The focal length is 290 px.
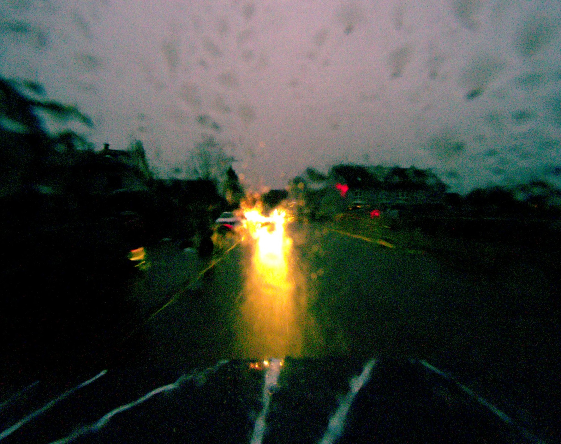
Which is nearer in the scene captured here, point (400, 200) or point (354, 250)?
point (354, 250)

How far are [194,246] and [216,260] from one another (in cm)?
244

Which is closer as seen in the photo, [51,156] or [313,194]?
[51,156]

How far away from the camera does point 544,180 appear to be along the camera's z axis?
826 inches

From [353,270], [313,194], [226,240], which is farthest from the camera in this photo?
[313,194]

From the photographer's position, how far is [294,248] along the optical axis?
13484 millimetres

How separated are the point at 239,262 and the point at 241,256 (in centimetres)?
144

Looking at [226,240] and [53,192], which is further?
[53,192]

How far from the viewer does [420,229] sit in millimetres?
11014

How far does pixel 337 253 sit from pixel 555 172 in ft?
64.0

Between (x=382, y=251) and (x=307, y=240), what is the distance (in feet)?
18.9

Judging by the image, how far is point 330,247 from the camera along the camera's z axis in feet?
43.6

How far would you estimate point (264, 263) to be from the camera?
9.62 metres

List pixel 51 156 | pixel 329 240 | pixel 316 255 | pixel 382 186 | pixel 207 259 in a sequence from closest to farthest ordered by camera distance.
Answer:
pixel 207 259
pixel 316 255
pixel 329 240
pixel 51 156
pixel 382 186

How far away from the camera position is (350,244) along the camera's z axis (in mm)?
13785

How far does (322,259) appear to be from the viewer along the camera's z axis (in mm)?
10104

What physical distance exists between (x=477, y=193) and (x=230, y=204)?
194 ft

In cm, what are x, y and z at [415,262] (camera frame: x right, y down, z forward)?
(413, 124, 884)

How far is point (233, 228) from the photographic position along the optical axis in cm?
2110

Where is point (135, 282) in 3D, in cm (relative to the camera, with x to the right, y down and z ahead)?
(-243, 101, 481)

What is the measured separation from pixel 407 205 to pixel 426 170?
1829 centimetres

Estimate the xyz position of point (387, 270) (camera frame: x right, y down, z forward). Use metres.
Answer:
(2.94, 1.32, 7.96)

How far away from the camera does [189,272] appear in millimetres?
8283
